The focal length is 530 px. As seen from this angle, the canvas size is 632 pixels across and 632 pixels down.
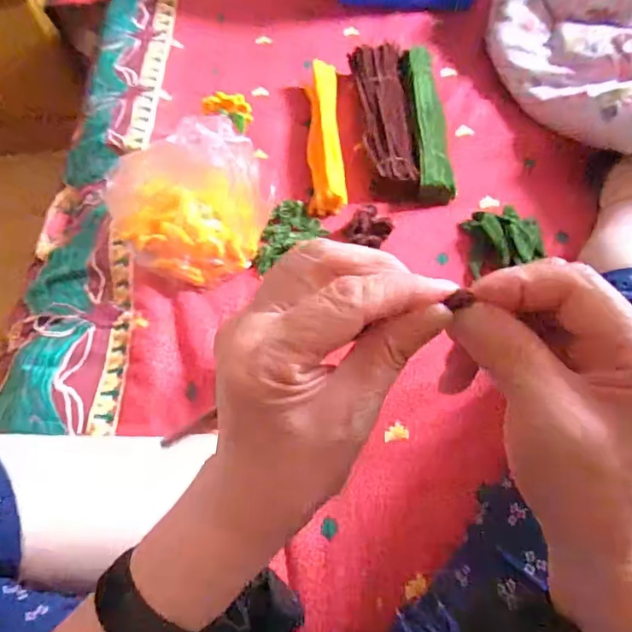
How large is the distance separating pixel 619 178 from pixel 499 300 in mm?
612

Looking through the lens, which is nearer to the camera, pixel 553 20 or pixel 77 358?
pixel 77 358

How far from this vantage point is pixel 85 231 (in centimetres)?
72.3

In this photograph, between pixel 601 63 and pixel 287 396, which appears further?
pixel 601 63

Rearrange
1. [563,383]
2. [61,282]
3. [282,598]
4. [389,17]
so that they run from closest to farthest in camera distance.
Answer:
[563,383], [282,598], [61,282], [389,17]

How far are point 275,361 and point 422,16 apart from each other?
94.7 centimetres

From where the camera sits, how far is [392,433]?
0.570 m

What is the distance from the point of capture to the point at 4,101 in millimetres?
1395

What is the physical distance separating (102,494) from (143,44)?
32.03 inches

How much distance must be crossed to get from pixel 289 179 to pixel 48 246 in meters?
0.361

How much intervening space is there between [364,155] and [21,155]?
118.1 cm

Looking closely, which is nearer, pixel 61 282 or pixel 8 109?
pixel 61 282

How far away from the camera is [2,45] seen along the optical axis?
131.9 centimetres

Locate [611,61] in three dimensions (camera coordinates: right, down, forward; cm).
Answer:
(40.1, -34.7, 71.6)

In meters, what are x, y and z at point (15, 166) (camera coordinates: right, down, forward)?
(-0.844, -0.419, 1.480)

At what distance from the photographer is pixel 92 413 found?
584mm

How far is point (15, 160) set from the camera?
1.478 metres

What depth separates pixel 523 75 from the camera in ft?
2.554

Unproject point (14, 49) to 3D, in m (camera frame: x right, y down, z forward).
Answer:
(-0.761, -0.671, 1.327)

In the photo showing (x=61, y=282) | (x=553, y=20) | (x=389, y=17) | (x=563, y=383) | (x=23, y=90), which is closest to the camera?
(x=563, y=383)

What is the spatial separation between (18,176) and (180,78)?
86.9cm

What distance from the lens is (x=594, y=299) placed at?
0.184 m

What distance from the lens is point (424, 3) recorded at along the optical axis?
944 mm
